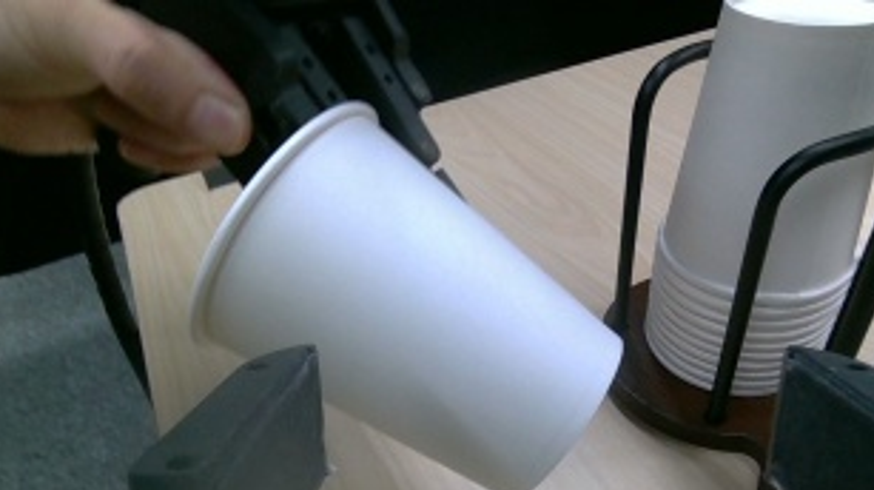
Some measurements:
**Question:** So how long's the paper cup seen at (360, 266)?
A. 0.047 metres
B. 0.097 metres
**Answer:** B

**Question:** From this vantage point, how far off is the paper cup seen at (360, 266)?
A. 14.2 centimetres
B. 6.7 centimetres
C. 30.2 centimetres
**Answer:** A

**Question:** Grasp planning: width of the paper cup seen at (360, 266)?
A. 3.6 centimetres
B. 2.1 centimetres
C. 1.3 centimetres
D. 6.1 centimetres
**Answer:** D

